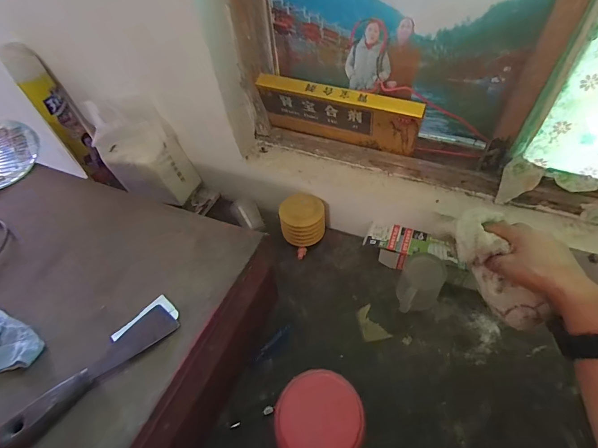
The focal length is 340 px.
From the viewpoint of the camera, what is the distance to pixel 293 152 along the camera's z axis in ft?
2.421

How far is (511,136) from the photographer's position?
1.760 ft

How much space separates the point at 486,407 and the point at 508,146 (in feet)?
1.420

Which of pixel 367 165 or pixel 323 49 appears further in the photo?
pixel 367 165

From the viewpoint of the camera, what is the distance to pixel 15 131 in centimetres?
71.0

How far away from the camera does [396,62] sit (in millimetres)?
552

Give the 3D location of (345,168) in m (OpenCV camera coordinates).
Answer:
(0.098, -0.116, 0.701)

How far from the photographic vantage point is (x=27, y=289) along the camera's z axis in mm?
478

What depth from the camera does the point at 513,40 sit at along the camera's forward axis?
1.532 ft

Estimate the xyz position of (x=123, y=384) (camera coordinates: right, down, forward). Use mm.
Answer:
(-192, 177, 375)

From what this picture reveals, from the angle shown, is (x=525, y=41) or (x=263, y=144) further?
(x=263, y=144)

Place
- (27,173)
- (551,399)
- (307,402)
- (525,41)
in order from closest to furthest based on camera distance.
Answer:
1. (307,402)
2. (525,41)
3. (551,399)
4. (27,173)

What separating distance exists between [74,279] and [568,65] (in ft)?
2.481

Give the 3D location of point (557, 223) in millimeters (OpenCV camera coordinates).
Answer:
(468, -1, 586)

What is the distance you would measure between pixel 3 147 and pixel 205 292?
2.067 ft

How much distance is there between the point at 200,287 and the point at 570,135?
1.978 ft

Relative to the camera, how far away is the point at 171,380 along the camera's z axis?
1.220 ft

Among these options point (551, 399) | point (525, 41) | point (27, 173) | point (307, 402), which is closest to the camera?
point (307, 402)

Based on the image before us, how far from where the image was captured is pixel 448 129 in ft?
2.052

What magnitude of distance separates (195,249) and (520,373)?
0.570 metres

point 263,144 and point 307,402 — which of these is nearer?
point 307,402

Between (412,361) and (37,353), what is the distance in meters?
0.544

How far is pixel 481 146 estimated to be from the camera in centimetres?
61.1
